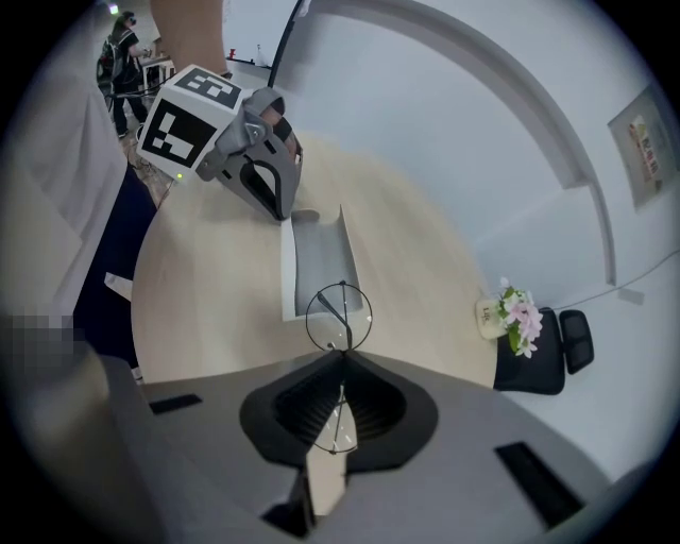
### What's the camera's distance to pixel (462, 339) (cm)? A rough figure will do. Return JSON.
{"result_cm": 33}

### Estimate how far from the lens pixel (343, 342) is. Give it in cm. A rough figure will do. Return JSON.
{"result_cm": 21}

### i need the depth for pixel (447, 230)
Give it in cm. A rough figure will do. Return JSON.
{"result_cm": 53}

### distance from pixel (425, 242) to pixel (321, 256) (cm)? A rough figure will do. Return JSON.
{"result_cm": 31}

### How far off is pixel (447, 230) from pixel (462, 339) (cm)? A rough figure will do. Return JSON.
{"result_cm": 40}

